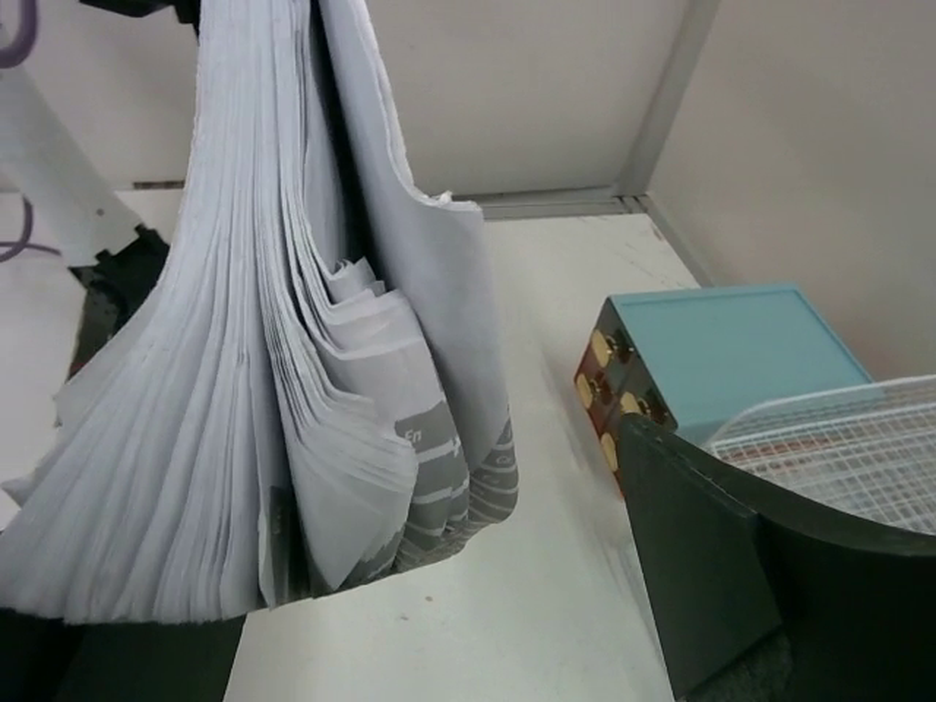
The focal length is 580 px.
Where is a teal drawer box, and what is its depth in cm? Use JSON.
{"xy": [688, 359], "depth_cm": 54.9}
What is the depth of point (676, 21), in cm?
88.5
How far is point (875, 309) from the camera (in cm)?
62.5
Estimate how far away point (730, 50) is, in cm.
78.9
